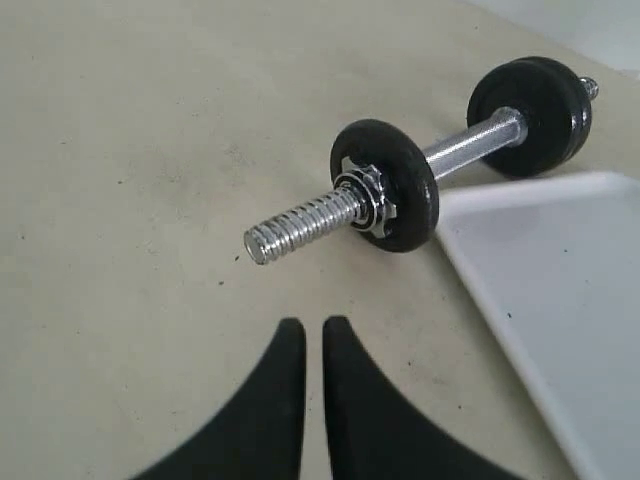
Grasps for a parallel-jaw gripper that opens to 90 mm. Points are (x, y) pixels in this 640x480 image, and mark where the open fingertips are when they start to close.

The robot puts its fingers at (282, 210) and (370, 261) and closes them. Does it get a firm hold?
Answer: Yes

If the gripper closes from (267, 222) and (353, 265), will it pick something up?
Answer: Yes

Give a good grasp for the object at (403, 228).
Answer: [[295, 201], [381, 254]]

